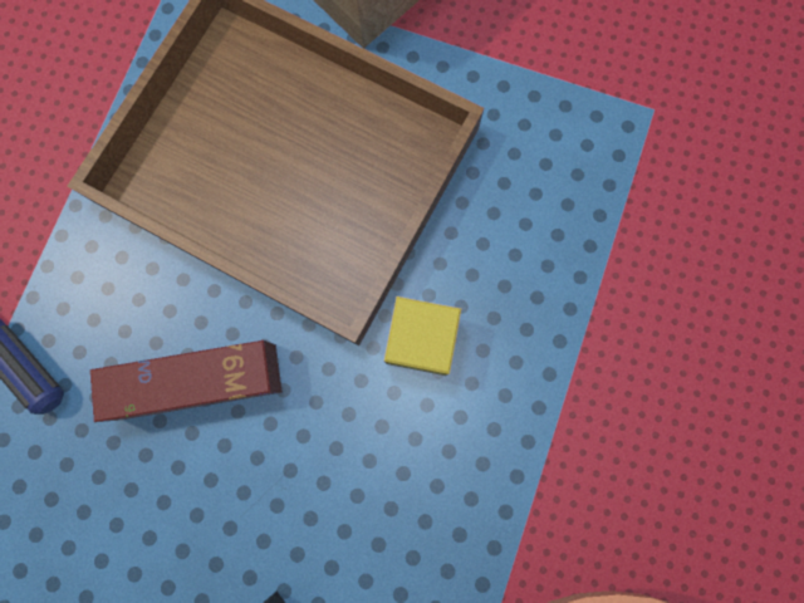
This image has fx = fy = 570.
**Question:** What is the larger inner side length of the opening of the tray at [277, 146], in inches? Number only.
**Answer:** 5.9

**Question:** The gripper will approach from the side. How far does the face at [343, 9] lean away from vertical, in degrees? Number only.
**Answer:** 0

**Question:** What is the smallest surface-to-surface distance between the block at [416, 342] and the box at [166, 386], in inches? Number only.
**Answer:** 2.1

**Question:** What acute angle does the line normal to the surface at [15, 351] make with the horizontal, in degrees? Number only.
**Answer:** 37

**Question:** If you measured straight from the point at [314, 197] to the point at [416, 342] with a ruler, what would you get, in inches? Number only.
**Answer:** 3.7

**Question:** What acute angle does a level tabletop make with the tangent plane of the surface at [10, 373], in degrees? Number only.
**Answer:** 7

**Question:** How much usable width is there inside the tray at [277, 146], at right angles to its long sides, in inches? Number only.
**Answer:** 4.7

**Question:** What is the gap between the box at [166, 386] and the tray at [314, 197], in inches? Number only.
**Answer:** 0.7

